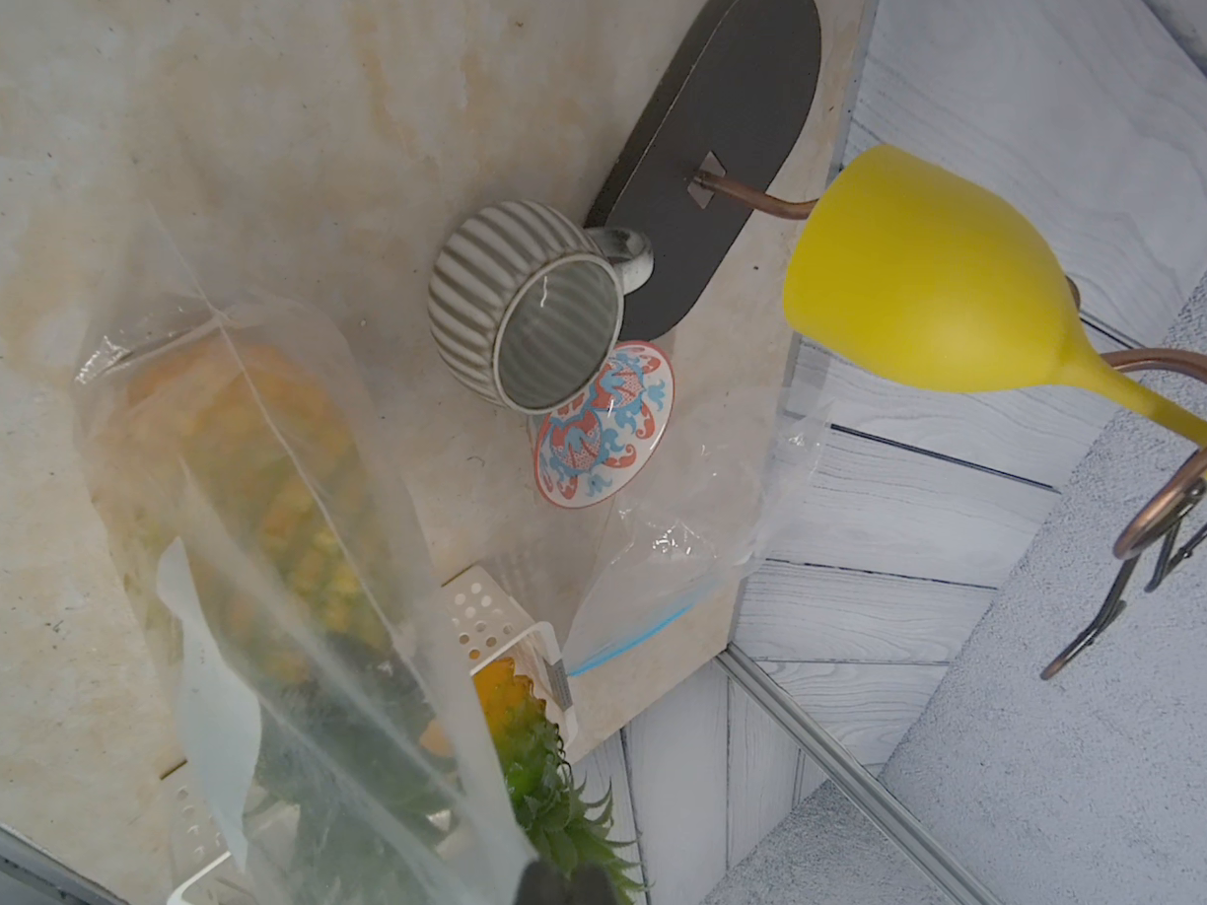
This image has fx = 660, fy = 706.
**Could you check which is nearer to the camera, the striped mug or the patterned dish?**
The striped mug

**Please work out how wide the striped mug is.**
About 10.6 centimetres

